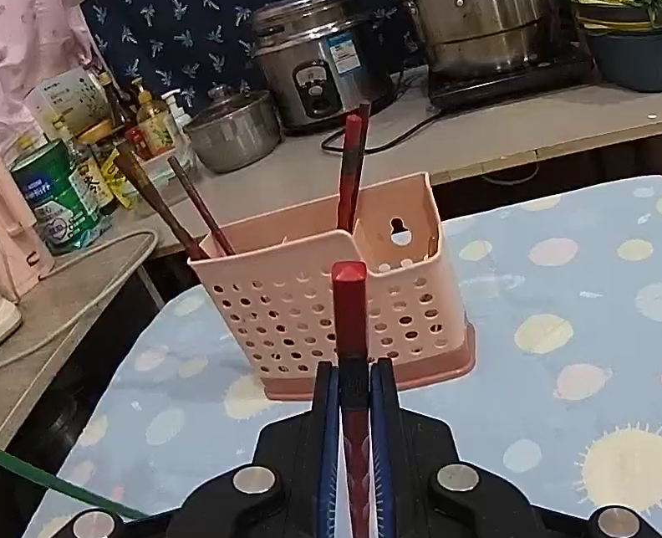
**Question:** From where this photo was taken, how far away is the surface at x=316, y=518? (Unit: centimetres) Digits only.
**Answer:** 7.4

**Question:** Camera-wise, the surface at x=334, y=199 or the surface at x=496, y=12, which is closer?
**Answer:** surface at x=334, y=199

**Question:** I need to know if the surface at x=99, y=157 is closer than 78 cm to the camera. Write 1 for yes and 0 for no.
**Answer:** 0

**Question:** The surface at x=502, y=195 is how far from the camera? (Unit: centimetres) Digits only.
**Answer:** 69.2

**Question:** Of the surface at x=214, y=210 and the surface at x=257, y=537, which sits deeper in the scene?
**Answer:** surface at x=214, y=210

